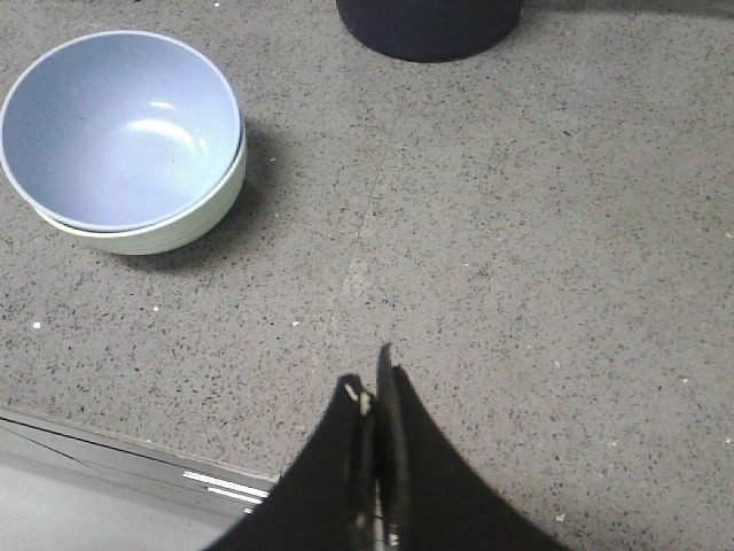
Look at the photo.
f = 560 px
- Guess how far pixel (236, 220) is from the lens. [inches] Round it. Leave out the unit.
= 15
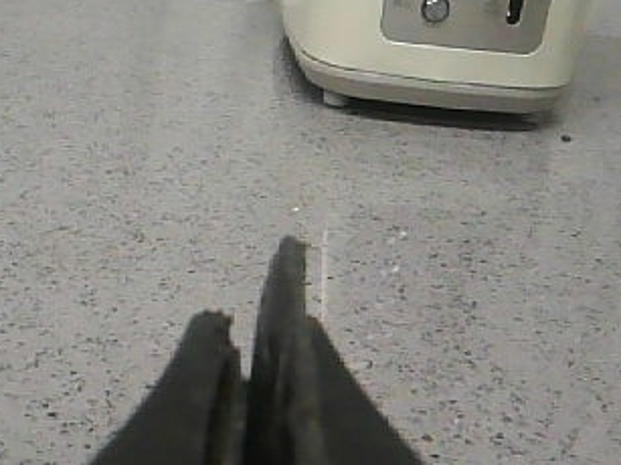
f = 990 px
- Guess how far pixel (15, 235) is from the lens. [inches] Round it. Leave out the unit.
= 14
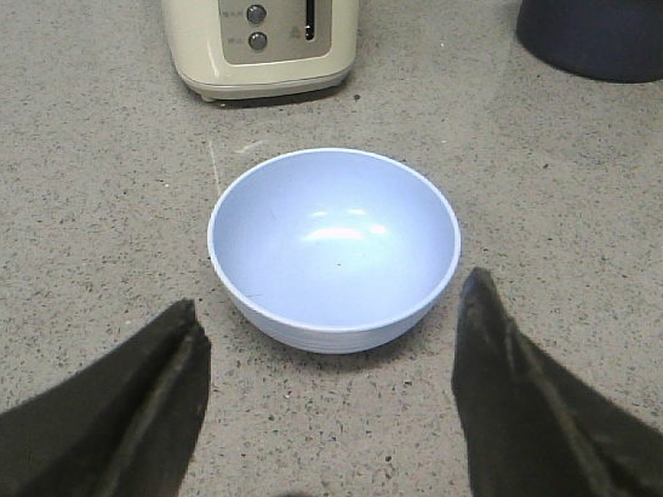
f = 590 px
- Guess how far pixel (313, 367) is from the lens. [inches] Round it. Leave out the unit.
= 13
